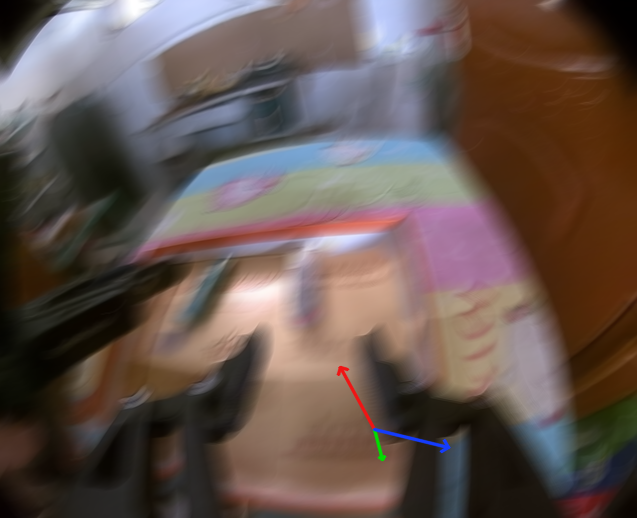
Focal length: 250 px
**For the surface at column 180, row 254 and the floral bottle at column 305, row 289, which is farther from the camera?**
The surface at column 180, row 254.

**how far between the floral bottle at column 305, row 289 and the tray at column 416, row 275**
About 3.5 in.

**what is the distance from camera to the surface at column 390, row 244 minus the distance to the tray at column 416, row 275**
About 1.8 in.

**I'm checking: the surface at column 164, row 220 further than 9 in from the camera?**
Yep.

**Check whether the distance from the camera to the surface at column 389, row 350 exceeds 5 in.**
Yep.

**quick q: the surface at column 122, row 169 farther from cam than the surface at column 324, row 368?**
Yep.

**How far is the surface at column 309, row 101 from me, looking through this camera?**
About 59.3 in.

